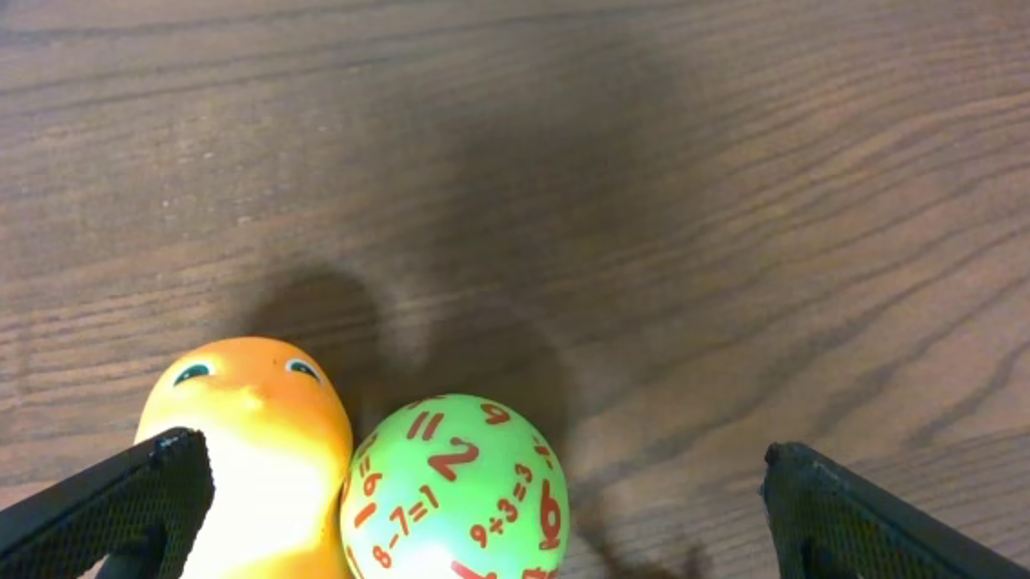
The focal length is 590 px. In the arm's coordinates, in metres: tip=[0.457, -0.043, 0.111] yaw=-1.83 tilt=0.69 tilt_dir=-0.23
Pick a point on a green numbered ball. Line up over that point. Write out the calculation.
Green numbered ball: pixel (454, 488)
Spot straight below the gripper: (488, 462)
Gap right in the picture: about -0.008 m
Gap up in the picture: about -0.006 m
Picture right, in the arm's axes = (cos(yaw), sin(yaw)) = (cos(-1.83), sin(-1.83)) = (-0.256, -0.967)
Picture up, in the arm's axes = (-sin(yaw), cos(yaw)) = (0.967, -0.256)
Move = gap right * picture right + gap up * picture up = -0.008 * (-0.256, -0.967) + (-0.006) * (0.967, -0.256) = (-0.004, 0.009) m
Goal = tip + move = (0.457, -0.043) + (-0.004, 0.009) = (0.453, -0.034) m
Length of the move = sqrt((-0.004)^2 + 0.009^2) = 0.010 m
Lined up already (within 0.02 m)? 0.010 < 0.02, so yes
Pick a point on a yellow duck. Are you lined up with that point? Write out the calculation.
Yellow duck: pixel (246, 390)
Spot straight below the gripper: (488, 462)
Gap right in the picture: about -0.064 m
Gap up in the picture: about 0.018 m
Picture right, in the arm's axes = (cos(yaw), sin(yaw)) = (cos(-1.83), sin(-1.83)) = (-0.256, -0.967)
Picture up, in the arm's axes = (-sin(yaw), cos(yaw)) = (0.967, -0.256)
Move = gap right * picture right + gap up * picture up = -0.064 * (-0.256, -0.967) + 0.018 * (0.967, -0.256) = (0.034, 0.057) m
Goal = tip + move = (0.457, -0.043) + (0.034, 0.057) = (0.491, 0.014) m
Length of the move = sqrt(0.034^2 + 0.057^2) = 0.066 m
Lined up (within 0.02 m)? 0.066 >= 0.02, so no
